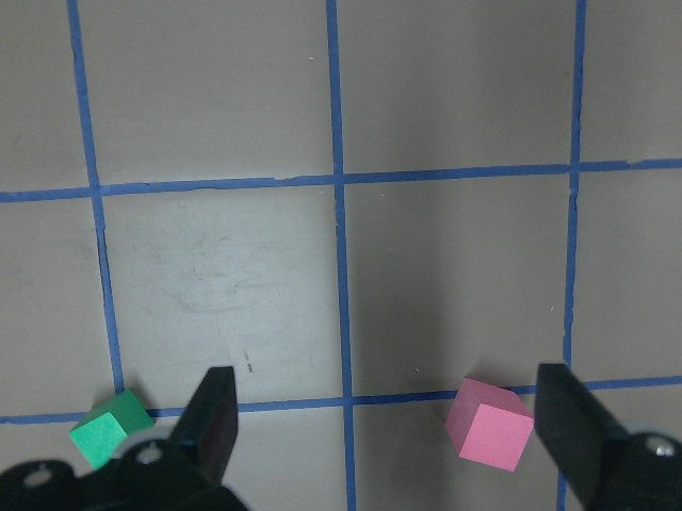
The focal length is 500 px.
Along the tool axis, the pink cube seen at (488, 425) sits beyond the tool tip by 302 mm.
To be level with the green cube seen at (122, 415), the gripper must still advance 304 mm.
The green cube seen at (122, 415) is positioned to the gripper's left.
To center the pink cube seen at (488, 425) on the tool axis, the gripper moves 119 mm to the right and 197 mm down.
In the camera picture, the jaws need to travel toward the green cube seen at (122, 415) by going down.
